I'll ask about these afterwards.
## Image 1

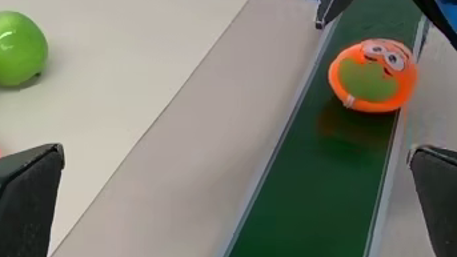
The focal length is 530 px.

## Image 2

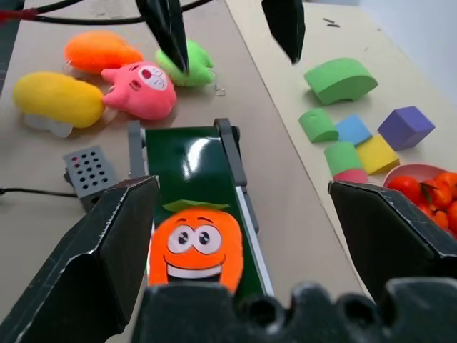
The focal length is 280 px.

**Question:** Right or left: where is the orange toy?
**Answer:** left

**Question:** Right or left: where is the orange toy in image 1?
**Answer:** right

